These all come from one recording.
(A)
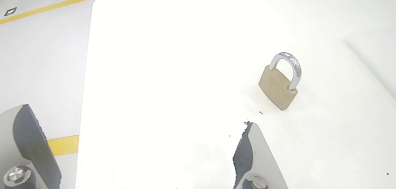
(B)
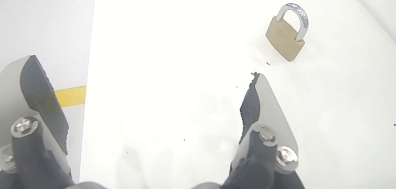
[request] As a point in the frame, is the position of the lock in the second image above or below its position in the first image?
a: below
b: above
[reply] b: above
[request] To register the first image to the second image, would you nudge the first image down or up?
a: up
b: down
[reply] a: up
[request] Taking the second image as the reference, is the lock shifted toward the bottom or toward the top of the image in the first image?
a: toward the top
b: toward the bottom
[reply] b: toward the bottom
